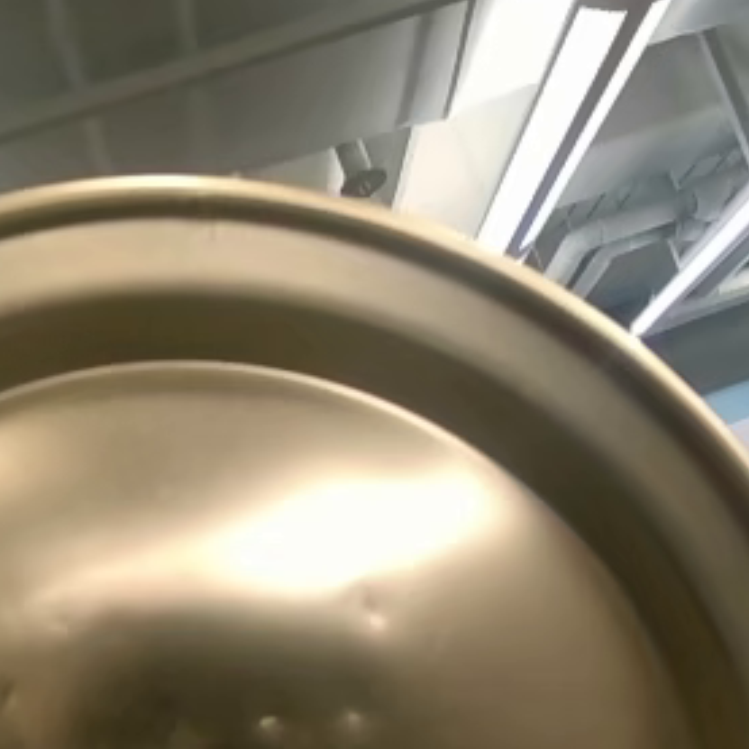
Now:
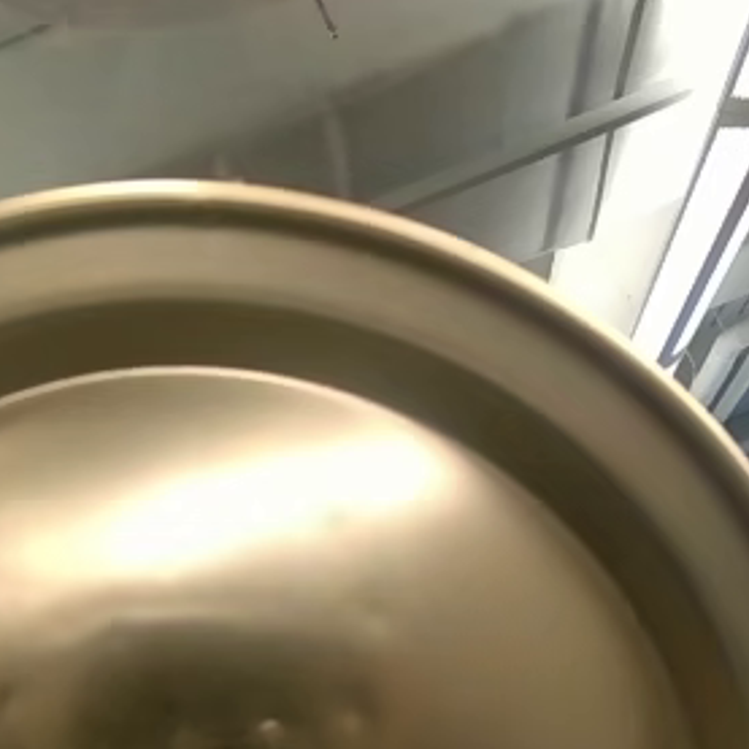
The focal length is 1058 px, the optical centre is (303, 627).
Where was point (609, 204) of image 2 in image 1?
[467, 80]
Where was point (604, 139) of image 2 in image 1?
[465, 5]
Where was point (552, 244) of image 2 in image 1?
[408, 119]
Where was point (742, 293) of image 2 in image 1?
[592, 194]
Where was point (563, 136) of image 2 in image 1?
out of view
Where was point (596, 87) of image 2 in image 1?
out of view
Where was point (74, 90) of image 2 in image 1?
out of view
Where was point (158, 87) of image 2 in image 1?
out of view
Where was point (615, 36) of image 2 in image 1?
out of view
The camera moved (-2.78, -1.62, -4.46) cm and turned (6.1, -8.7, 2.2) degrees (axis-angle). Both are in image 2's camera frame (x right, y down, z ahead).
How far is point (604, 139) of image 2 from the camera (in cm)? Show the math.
Same point in image 1: (465, 5)
Lens distortion: too large to triangulate
Depth: about 237.2 cm
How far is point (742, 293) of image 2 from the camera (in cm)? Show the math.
Same point in image 1: (592, 194)
Lens distortion: small
Without the rotation = (592, 194) rotated by (-6.1, 8.7, -2.2) degrees = (743, 288)
Shift in y = 288 - 293 = -5 px, too small to triangulate
Depth: about 479.9 cm
